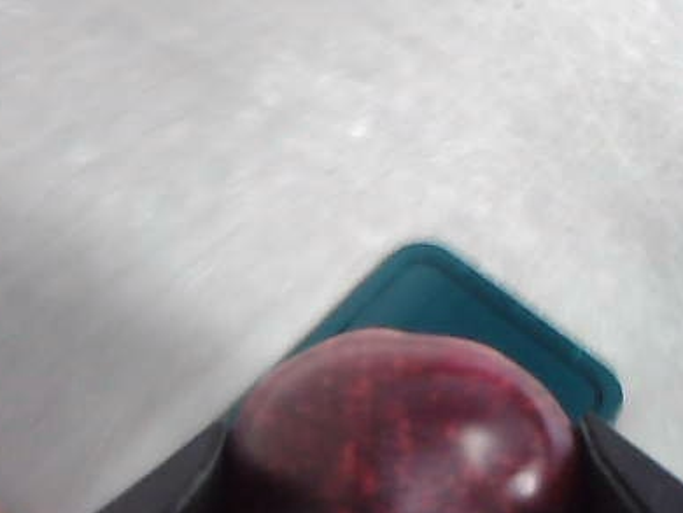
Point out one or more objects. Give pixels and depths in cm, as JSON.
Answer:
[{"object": "plum", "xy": [405, 505], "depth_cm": 9.5}]

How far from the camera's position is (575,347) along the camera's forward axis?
46.2 centimetres

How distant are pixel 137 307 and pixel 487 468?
39.7cm

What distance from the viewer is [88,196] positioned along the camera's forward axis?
508 mm

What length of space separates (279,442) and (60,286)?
1.314 ft

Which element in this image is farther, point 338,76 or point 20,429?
point 338,76

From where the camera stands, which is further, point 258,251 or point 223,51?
point 223,51

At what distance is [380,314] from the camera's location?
1.549 feet

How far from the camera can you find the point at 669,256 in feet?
1.657

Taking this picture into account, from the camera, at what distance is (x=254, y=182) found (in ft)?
1.703

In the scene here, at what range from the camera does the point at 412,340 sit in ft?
0.384

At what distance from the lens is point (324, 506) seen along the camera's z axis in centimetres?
9.7

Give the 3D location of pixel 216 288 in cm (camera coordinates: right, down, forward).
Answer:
(-7.4, 1.9, 47.9)

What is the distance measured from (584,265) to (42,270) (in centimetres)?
32.8

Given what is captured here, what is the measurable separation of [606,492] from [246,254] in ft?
1.328

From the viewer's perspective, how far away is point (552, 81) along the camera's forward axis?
57.9 centimetres

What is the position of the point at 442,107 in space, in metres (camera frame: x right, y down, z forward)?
(0.071, -0.106, 0.560)

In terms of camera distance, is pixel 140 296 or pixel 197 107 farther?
pixel 197 107
